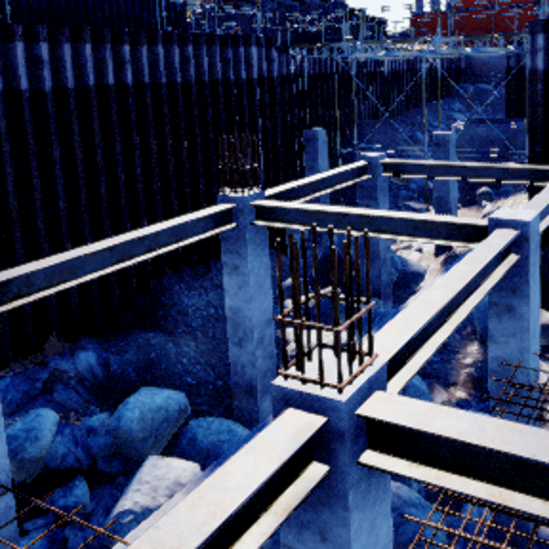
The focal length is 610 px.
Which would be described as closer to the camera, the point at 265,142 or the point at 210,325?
the point at 210,325

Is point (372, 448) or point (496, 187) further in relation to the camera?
point (496, 187)

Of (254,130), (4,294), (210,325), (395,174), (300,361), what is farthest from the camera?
(254,130)

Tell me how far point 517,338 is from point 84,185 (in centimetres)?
968

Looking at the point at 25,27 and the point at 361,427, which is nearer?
the point at 361,427

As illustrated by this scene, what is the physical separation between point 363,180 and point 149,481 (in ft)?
27.5

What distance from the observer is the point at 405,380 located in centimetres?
537

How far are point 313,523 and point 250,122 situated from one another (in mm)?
14702

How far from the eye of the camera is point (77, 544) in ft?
30.7

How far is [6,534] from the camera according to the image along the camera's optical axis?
27.9 ft

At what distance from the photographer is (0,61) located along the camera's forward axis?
39.8 feet

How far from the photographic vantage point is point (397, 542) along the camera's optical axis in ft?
30.5

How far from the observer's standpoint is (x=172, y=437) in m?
11.9

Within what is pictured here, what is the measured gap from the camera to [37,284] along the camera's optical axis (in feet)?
27.7

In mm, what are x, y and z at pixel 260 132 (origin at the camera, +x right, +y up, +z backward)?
(-369, 4347, -18341)

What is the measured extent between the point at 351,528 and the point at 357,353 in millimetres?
1139

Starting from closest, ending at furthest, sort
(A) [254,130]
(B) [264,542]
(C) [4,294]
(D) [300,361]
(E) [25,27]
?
(B) [264,542], (D) [300,361], (C) [4,294], (E) [25,27], (A) [254,130]

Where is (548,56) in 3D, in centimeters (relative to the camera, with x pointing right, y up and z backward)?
(675, 536, -1353)

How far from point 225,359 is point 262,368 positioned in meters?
2.93

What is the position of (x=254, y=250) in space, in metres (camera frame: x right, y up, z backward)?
(-0.28, 0.50, -11.31)

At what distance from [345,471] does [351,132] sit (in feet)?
89.8

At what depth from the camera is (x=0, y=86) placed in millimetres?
12127

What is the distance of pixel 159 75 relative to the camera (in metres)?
14.9
